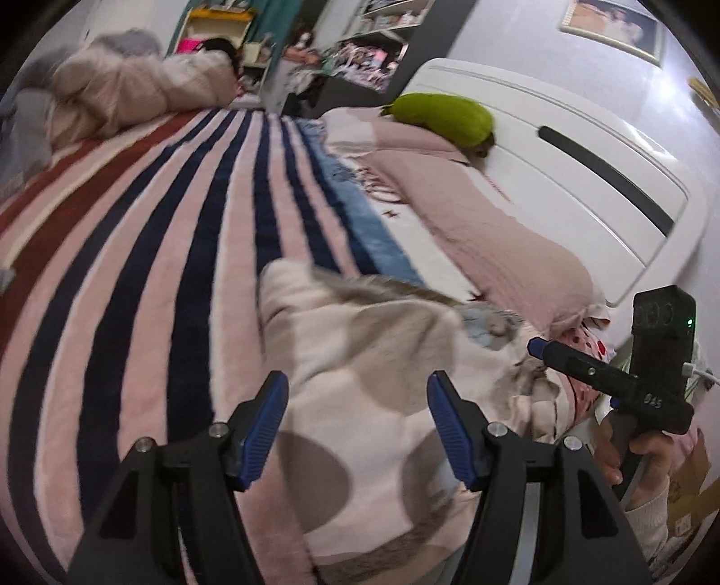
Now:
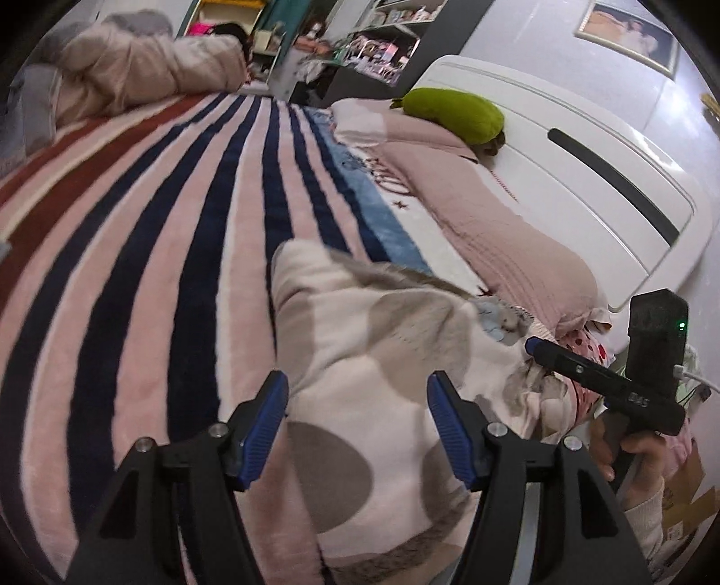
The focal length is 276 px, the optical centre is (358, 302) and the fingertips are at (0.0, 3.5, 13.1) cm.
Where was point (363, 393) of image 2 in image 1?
[342, 403]
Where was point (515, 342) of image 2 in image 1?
[502, 346]
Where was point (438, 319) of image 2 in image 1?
[419, 330]
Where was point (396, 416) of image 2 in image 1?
[375, 425]
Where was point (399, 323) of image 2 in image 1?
[378, 336]
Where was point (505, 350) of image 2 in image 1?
[492, 355]
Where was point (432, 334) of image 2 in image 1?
[412, 344]
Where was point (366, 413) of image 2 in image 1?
[345, 422]
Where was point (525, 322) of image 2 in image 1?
[514, 326]
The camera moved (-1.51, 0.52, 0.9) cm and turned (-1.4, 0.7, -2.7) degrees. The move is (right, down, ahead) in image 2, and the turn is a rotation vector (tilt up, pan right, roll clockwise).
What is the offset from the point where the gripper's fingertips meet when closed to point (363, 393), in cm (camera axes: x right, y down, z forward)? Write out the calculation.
In image 1: (342, 403)
Lens distortion: small
Without the rotation = (342, 403) rotated by (1.4, -0.7, 2.7) degrees = (334, 395)
Shift in x = 334 − 363 = -29 px
Pixels from centre = 334 − 358 = -24 px
Depth = (focal length × move right − pixels from centre × move ahead) ÷ shift = (276 × (-1.51) − (-24) × 0.9) ÷ (-29) = (-416.76 − (-21.6)) ÷ (-29) = -395.16 ÷ (-29) = 13.6 cm
Right of the camera = (x − centre x) × depth ÷ focal length = (363 − 358) × 13.6 ÷ 276 = 0.2 cm
Down from the camera = (y − centre y) × depth ÷ focal length = (393 − 302) × 13.6 ÷ 276 = 4.5 cm
From the fingertips = (right, down, depth) − fingertips = (0.2, 4.5, 13.6) − (0.0, 3.5, 13.1) = (0.2, 1.0, 0.5) cm
Between the fingers? maybe
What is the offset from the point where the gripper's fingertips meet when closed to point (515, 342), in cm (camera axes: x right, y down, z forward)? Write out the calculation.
In image 1: (502, 346)
Lens distortion: too large to triangulate
Depth by eye ≈ 22.4 cm
Right of the camera ≈ 14.5 cm
Down from the camera ≈ 3.7 cm
From the fingertips = (right, down, depth) − fingertips = (14.5, 3.7, 22.4) − (0.0, 3.5, 13.1) = (14.5, 0.2, 9.3) cm
Between the fingers? no
